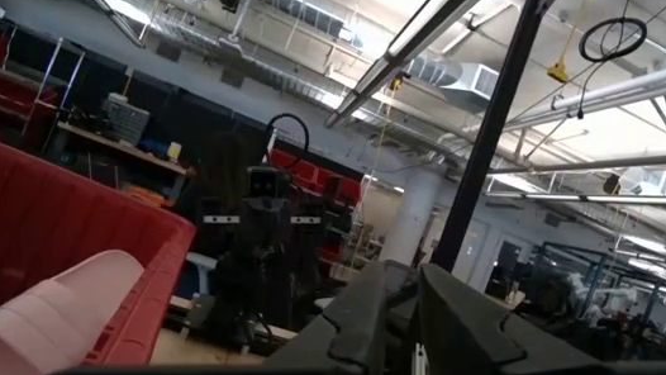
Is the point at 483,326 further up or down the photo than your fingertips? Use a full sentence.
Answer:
In the photo, the point at 483,326 appears further down.
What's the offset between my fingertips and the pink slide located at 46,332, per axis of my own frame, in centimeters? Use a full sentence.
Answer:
The end effector reaches the pink slide located at 46,332 with its fingertips after moving 31.3 cm to the left, 17.9 cm down and 22.5 cm forward.
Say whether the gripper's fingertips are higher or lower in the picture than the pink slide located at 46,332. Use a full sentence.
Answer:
In the picture, the gripper's fingertips appear higher than the pink slide located at 46,332.
